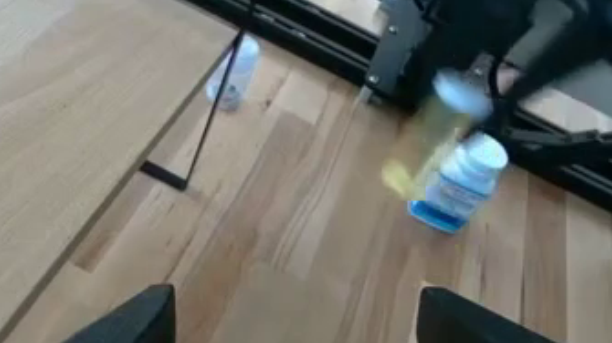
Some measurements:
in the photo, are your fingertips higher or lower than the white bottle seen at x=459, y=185 The fingertips are lower in the photo.
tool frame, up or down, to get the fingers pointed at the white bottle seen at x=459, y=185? To aim directly at the white bottle seen at x=459, y=185, the end effector must shift, in its own frame, down.
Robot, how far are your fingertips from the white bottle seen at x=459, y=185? Measured from the fingertips, the white bottle seen at x=459, y=185 is 402 mm away.
